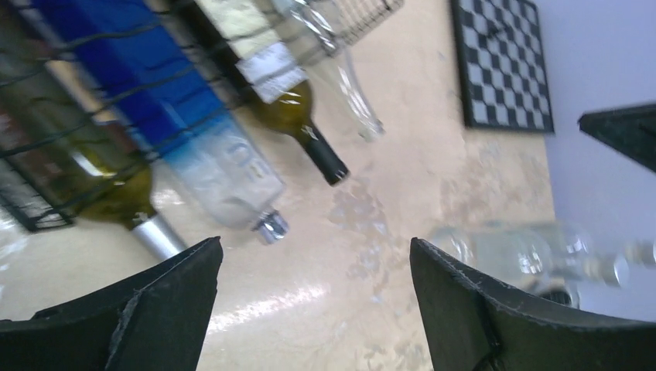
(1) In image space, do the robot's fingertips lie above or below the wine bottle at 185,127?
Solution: In the picture, the robot's fingertips are below the wine bottle at 185,127.
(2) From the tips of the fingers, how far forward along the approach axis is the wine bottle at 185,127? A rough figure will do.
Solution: Around 154 mm to go.
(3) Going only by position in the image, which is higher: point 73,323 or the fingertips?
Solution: In the image, the fingertips appear higher than point 73,323.
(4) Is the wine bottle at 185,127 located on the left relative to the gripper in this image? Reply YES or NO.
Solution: YES.
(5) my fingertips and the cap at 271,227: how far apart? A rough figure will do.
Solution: Roughly 193 mm.
